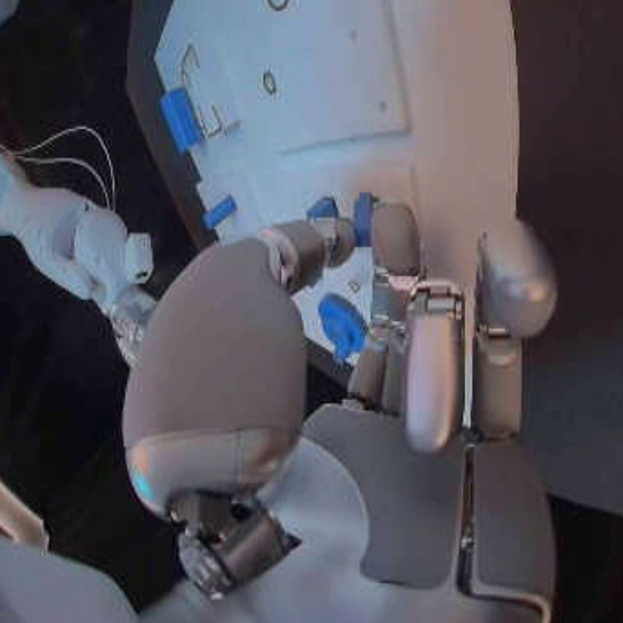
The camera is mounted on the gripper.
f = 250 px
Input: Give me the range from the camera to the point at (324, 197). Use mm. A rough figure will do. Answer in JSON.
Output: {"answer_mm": 163}
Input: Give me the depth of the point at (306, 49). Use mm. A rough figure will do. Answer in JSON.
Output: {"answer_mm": 100}
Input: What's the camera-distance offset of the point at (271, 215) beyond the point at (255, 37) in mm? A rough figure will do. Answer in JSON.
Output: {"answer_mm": 117}
